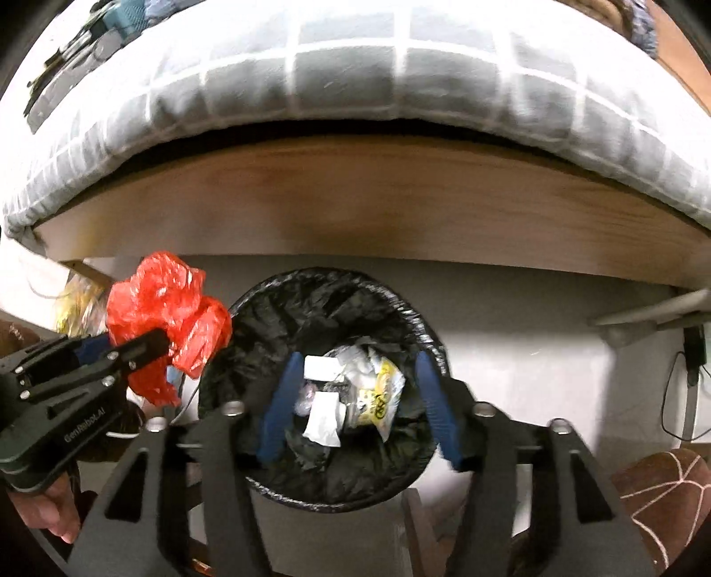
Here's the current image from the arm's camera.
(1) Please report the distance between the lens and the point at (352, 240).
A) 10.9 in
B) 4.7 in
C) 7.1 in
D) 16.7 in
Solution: A
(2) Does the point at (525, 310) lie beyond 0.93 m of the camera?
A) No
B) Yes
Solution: A
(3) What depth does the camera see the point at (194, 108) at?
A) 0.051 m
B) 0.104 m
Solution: B
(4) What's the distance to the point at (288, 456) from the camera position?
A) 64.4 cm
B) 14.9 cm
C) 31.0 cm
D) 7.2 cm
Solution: C
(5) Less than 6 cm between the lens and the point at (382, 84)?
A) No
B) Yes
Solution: A
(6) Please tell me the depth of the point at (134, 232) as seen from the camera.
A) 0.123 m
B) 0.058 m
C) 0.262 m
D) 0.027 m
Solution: C
